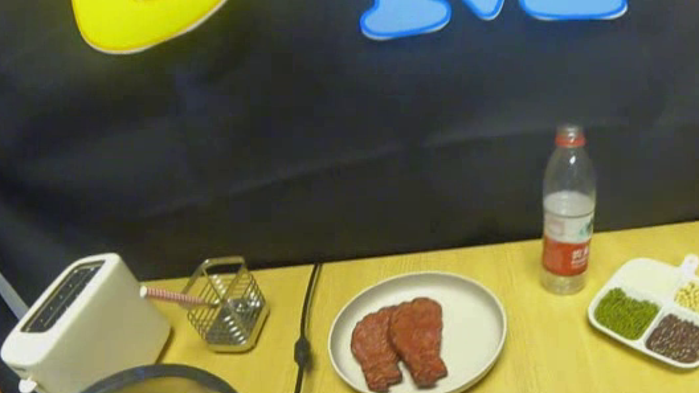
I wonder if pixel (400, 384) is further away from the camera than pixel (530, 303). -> no
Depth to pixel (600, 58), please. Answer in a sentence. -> From where the picture was taken, pixel (600, 58) is about 17.7 inches away.
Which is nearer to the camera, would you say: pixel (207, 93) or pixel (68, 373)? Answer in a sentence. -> In this photo, of pixel (207, 93) and pixel (68, 373), the one closer to the camera is pixel (68, 373).
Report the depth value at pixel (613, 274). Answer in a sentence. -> Pixel (613, 274) appears at a camera distance of 19.0 inches.
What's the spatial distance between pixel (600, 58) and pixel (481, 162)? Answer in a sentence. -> Going straight from pixel (600, 58) to pixel (481, 162) covers 9.0 inches.
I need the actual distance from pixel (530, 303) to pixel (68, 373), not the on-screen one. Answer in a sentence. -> The 3D distance between pixel (530, 303) and pixel (68, 373) comes to 21.1 inches.
